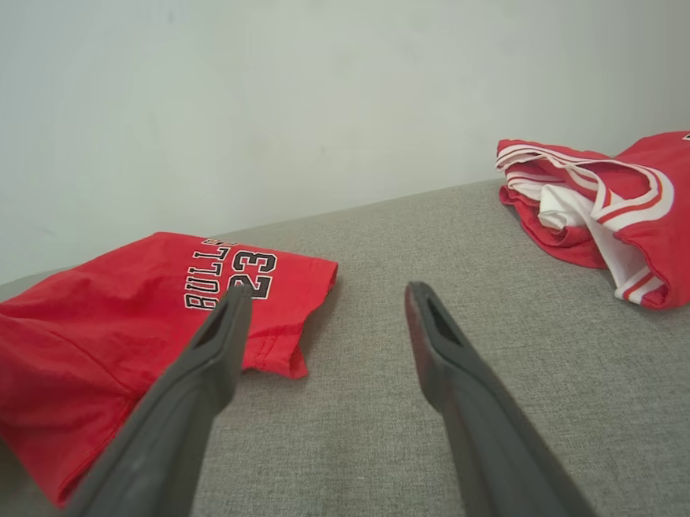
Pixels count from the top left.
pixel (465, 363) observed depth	0.080 m.
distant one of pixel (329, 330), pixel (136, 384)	Pixel (329, 330).
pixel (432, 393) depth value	0.085 m.
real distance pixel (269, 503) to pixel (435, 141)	0.458 m.
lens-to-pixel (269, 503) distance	0.163 m.
